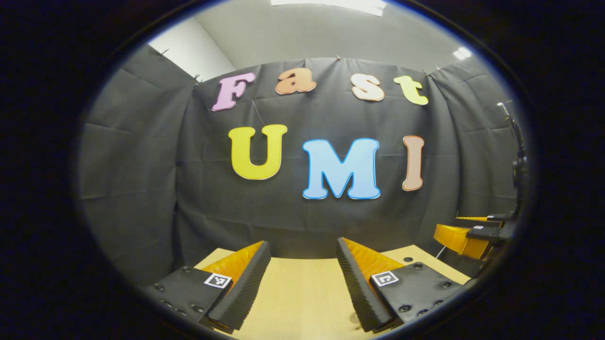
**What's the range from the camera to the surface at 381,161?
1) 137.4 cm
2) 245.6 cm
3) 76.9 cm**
3)

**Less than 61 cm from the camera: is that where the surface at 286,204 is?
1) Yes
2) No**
2)

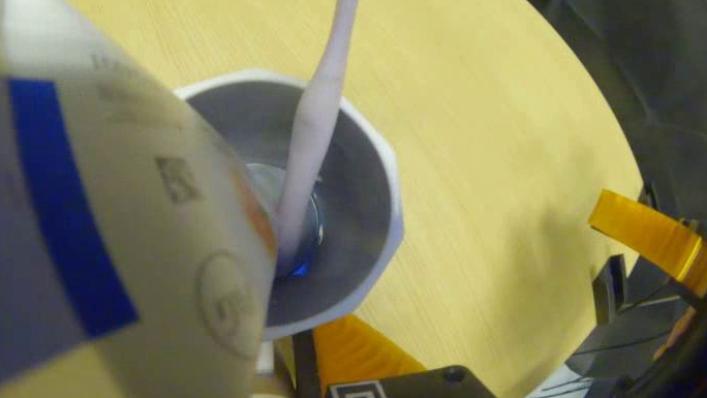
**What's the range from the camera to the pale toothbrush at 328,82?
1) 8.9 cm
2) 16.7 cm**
1)

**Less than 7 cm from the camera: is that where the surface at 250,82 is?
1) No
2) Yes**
1)

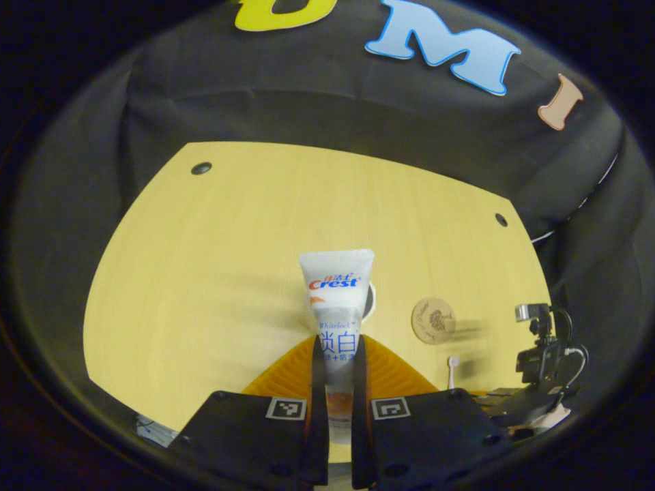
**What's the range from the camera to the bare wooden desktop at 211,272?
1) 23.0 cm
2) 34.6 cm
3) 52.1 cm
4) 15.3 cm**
2)

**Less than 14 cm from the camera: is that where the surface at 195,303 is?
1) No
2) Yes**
1)

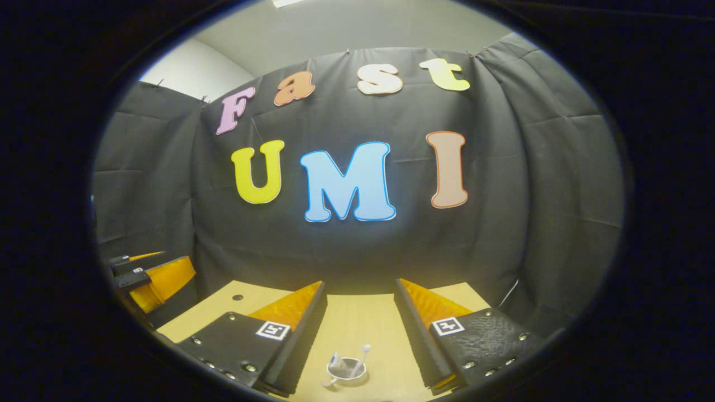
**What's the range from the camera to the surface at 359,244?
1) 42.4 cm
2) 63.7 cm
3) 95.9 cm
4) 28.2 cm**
2)

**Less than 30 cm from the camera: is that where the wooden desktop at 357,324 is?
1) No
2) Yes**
1)

